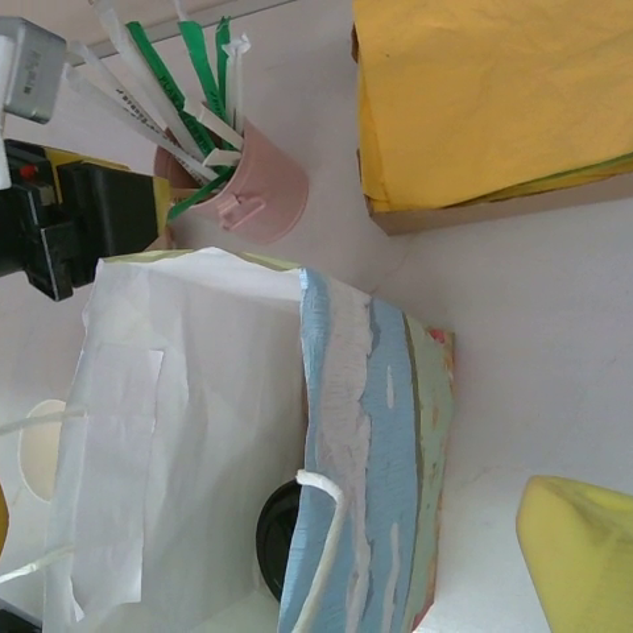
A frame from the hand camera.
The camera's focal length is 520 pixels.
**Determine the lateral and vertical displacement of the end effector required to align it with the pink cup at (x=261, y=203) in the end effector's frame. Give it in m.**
Right by 0.001 m, down by 0.040 m.

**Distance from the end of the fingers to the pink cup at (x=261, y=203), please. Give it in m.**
~0.368 m.

